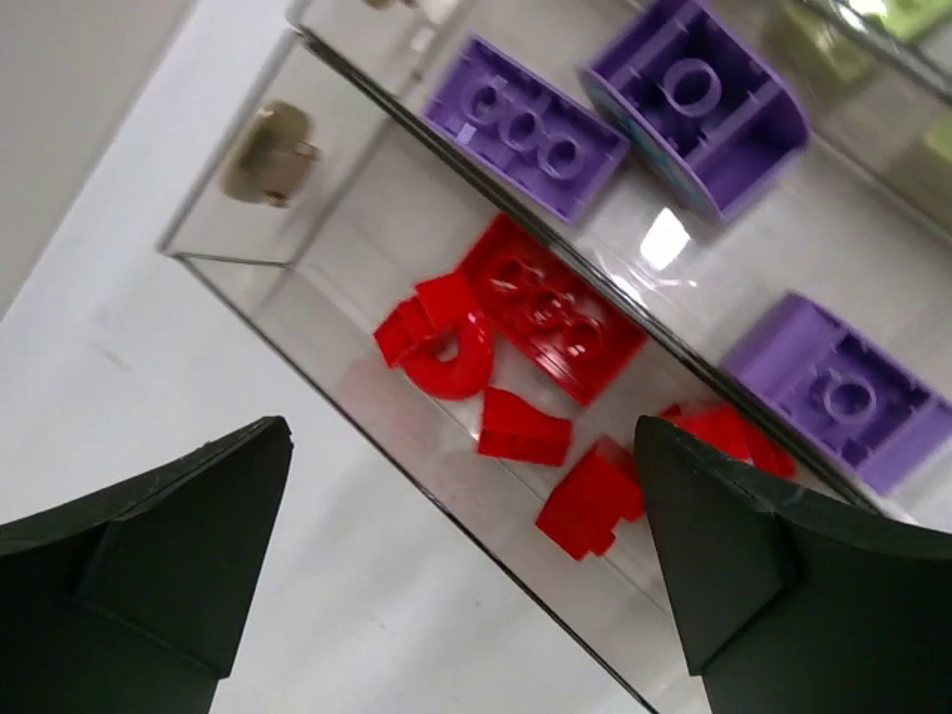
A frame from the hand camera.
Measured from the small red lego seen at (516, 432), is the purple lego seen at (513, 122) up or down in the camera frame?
up
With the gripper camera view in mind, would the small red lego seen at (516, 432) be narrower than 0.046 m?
yes
